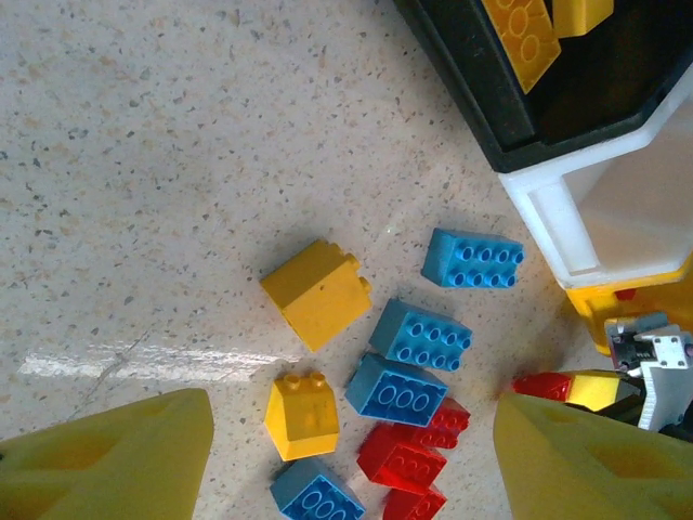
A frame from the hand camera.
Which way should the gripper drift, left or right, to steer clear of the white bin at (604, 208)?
left
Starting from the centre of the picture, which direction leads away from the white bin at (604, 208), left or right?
left
